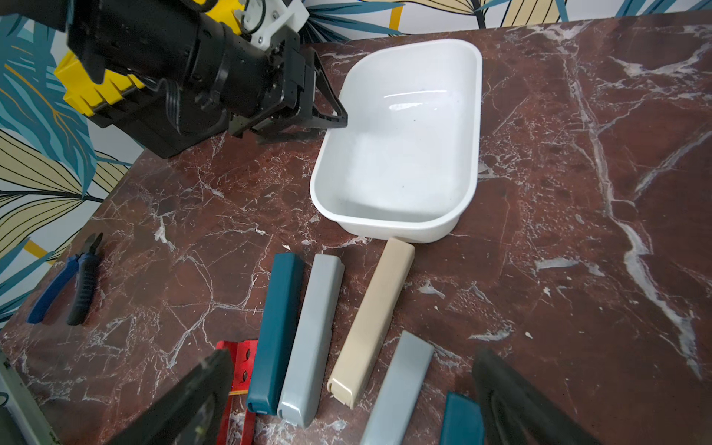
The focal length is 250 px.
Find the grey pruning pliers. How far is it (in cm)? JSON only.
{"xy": [85, 261], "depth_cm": 41.2}
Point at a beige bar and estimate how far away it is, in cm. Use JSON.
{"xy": [349, 374], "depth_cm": 21.3}
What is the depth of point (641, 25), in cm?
31.1
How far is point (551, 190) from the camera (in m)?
0.258
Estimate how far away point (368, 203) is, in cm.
31.6
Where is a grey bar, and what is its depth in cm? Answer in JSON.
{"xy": [391, 411], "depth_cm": 19.0}
